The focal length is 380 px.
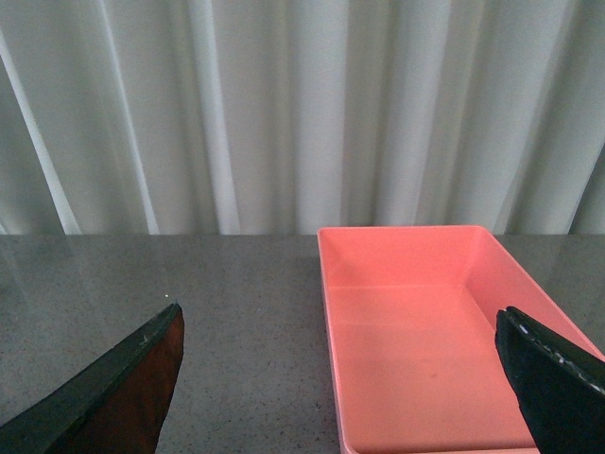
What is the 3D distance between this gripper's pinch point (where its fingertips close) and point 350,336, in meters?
0.408

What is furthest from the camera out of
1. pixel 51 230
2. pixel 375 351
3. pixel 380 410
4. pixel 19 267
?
pixel 51 230

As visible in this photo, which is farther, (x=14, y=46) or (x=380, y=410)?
(x=14, y=46)

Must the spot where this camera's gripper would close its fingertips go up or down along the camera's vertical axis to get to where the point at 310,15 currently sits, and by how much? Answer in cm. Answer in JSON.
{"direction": "up", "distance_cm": 33.8}

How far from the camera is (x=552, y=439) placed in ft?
0.264

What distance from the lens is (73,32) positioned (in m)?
0.578

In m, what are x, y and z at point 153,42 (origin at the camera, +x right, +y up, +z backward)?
(-0.229, 0.292, -0.574)

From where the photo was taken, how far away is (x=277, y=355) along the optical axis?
1.518 ft

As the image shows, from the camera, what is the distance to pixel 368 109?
635 mm

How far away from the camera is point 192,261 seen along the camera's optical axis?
643 mm

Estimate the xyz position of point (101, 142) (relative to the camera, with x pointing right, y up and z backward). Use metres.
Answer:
(-0.361, 0.161, -0.671)

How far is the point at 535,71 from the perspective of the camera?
55.4cm

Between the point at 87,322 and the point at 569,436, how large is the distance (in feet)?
1.872

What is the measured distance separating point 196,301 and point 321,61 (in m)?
0.406

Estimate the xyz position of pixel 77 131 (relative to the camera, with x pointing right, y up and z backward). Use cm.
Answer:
(-38.9, 17.2, -64.3)

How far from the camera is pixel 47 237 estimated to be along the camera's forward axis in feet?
2.351

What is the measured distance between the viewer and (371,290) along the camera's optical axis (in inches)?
22.46

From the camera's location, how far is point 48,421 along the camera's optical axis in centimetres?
6.2

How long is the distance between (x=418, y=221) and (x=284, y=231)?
0.861 feet

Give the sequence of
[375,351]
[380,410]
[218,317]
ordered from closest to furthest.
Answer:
1. [380,410]
2. [375,351]
3. [218,317]

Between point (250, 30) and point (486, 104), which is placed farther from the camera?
point (486, 104)

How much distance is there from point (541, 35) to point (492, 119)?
131 mm

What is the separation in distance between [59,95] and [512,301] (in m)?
0.737

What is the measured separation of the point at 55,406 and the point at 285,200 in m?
0.676

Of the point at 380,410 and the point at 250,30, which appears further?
the point at 250,30

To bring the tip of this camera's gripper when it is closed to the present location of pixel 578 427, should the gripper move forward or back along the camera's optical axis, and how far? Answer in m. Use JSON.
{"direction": "back", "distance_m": 0.027}

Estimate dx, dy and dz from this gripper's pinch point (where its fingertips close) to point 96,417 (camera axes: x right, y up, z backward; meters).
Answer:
(-0.044, -0.011, 0.034)
